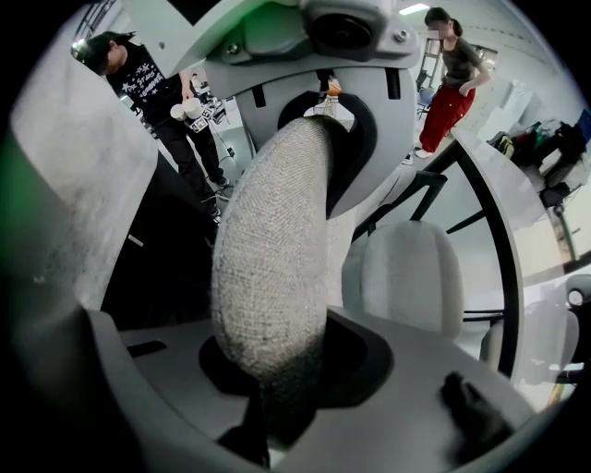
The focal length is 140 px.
Of the spot at pixel (338, 115) and the spot at pixel (308, 161), the one in front from the camera's view is the spot at pixel (308, 161).
The camera sees the spot at pixel (301, 334) at a depth of 0.064 m.
The spot at pixel (370, 140) has a depth from the camera of 0.077 m.
The actual distance between the spot at pixel (301, 334) and the spot at pixel (370, 140) is close to 0.127 m.
In this photo, of the spot at pixel (353, 165) and the spot at pixel (282, 264), the more distant one is the spot at pixel (353, 165).
The 3D distance between the spot at pixel (248, 228) and the spot at pixel (308, 161) comes to 0.058 m.
The distance from the spot at pixel (338, 115) to the spot at pixel (353, 165) is 2.216 m.
